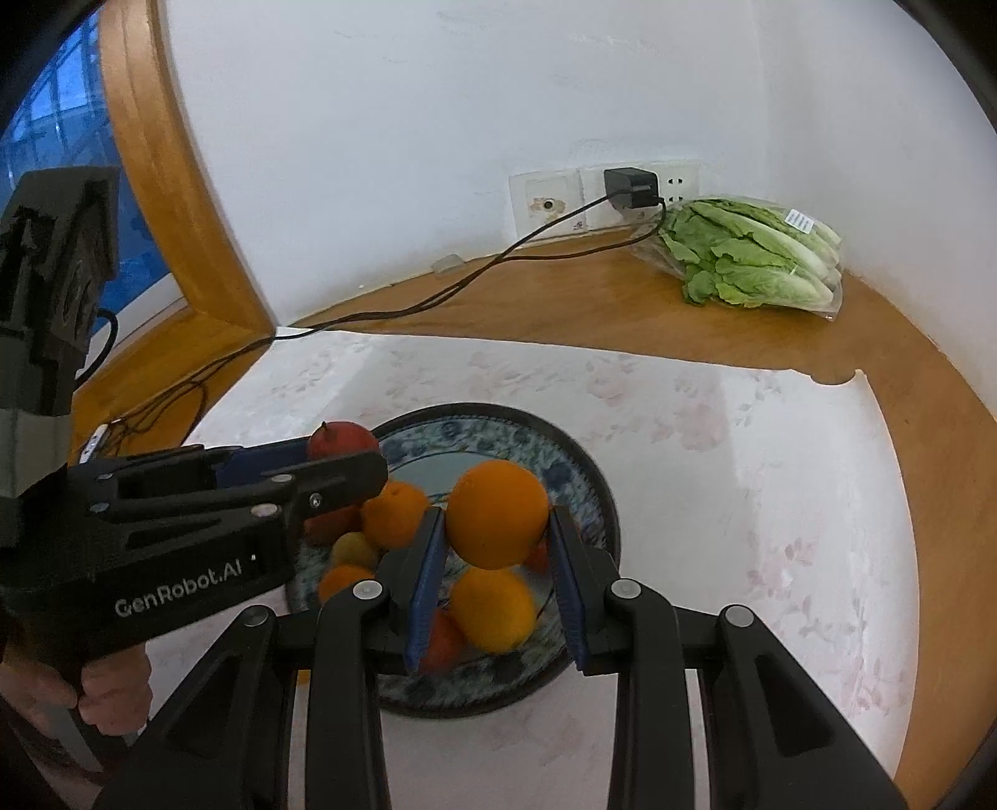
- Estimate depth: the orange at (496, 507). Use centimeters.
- about 10.7 centimeters
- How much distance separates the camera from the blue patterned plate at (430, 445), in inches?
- about 9.1 inches
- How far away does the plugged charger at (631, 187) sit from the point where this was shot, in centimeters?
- about 33.8 centimeters
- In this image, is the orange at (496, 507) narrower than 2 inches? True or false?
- true
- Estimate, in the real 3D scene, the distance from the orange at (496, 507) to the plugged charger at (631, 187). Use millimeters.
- about 385 millimeters
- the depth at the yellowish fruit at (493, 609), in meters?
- about 0.134 meters
